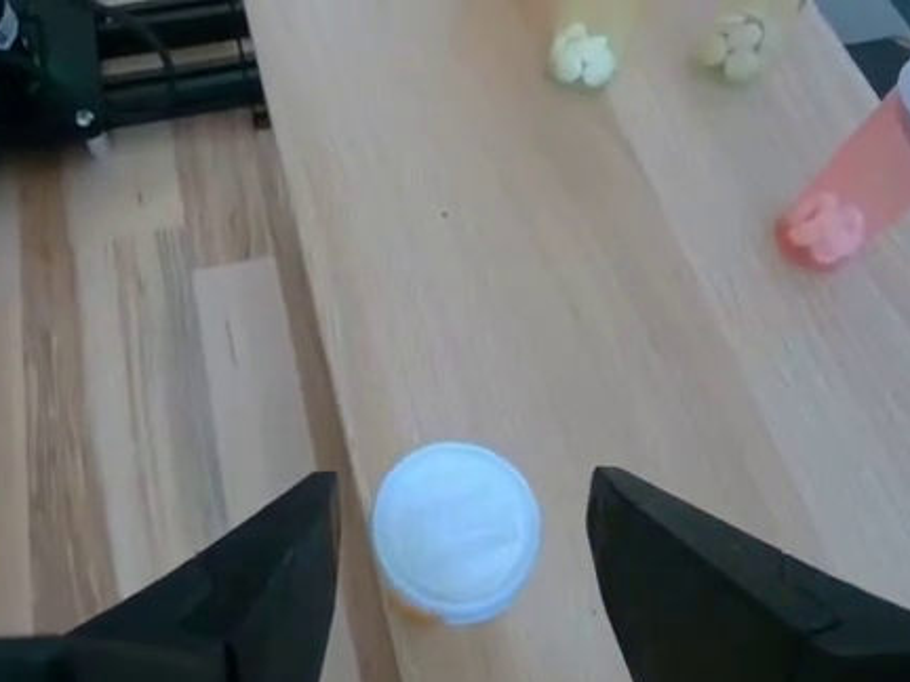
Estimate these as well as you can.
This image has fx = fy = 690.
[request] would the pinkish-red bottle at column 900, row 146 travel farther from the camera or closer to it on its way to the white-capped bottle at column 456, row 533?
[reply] Closer
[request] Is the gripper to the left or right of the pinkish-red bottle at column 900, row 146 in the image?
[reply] Left
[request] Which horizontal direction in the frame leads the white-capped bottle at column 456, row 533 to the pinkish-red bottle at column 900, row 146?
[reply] Right
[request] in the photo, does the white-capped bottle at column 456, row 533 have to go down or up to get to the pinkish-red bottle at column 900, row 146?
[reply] Up
